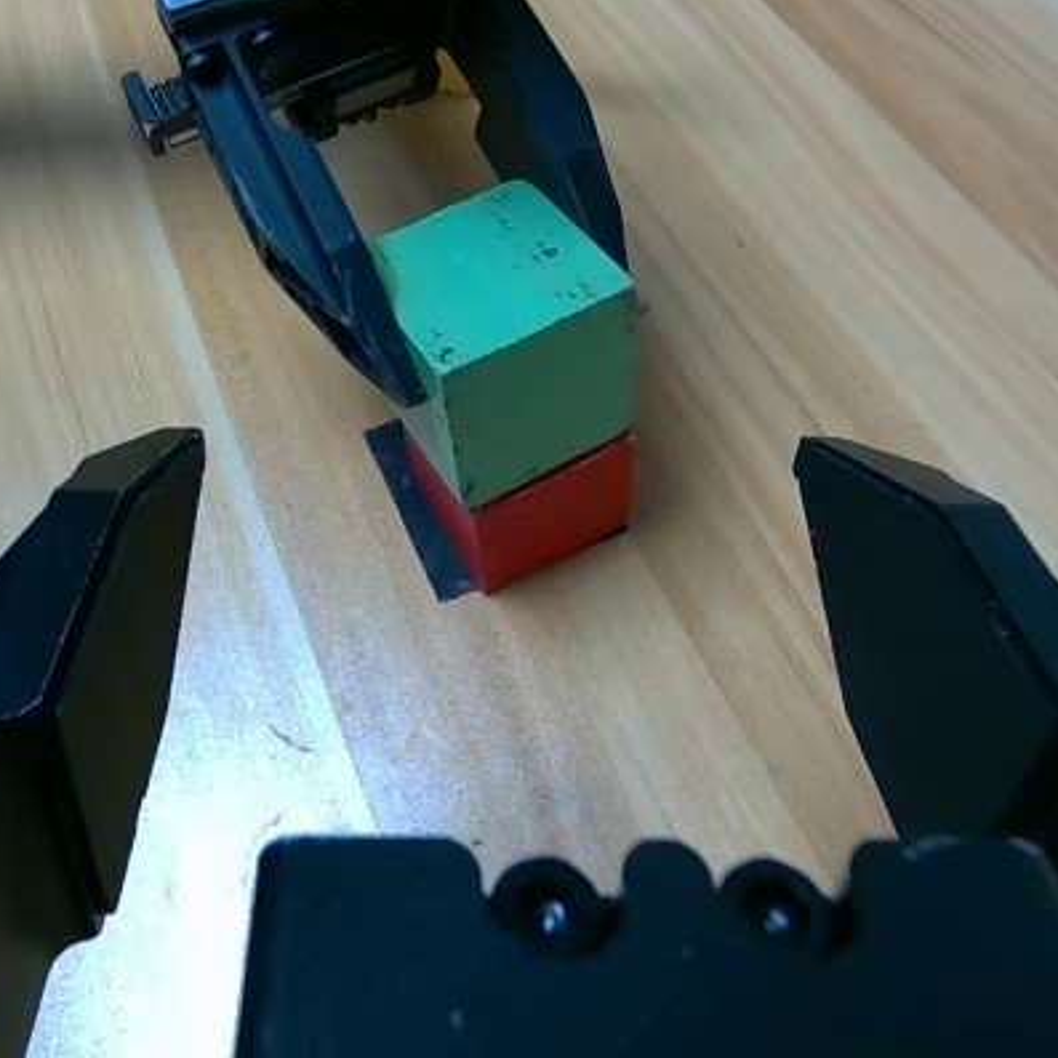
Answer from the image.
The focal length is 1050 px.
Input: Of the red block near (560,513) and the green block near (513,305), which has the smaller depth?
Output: the green block
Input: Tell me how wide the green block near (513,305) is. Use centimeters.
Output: 4.3 cm
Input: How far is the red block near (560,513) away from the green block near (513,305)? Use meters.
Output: 0.061 m
